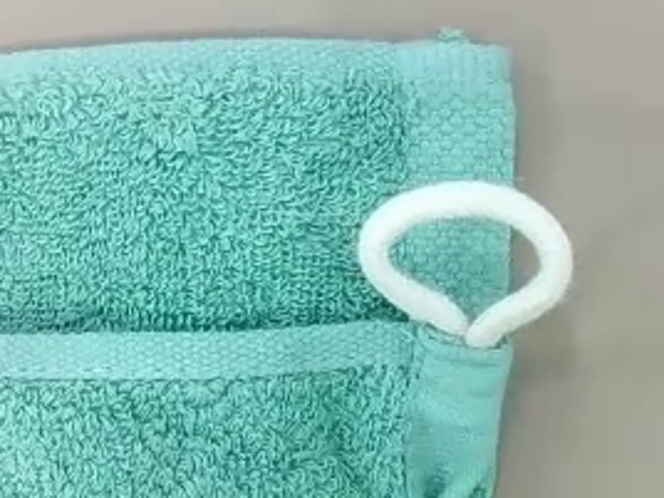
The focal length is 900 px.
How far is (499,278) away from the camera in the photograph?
0.481 ft

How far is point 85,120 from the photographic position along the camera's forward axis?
15.2 cm

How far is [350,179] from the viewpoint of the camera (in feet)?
0.483

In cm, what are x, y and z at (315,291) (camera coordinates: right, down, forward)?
(-0.3, 0.7, 14.5)

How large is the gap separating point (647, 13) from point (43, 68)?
0.107 m

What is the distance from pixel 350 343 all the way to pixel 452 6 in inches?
2.36

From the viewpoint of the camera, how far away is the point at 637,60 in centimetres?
14.9

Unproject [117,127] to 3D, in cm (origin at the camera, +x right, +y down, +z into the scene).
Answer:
(-3.7, -2.1, 15.2)

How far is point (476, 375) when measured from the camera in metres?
0.137

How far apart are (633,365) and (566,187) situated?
1.34 inches

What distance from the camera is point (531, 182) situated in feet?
0.498

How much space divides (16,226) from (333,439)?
0.214 ft

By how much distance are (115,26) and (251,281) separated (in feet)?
0.171

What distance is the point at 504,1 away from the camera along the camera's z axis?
0.150 metres

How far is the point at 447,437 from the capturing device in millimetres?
138

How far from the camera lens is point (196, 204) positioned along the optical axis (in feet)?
0.491

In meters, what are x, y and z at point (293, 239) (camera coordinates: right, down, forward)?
(-0.006, -0.002, 0.147)

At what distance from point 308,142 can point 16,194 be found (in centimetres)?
5.1
